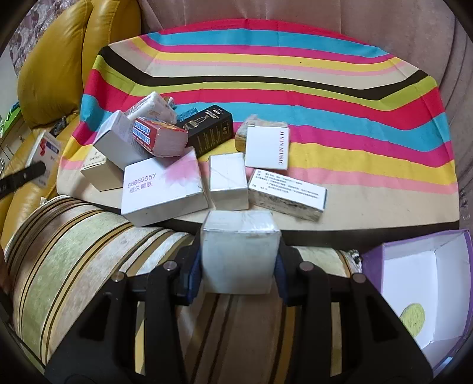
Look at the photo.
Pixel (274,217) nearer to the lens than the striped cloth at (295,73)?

Yep.

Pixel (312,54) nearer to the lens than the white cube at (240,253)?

Nope.

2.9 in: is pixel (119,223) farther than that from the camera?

Yep.

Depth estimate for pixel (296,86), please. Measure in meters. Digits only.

0.357

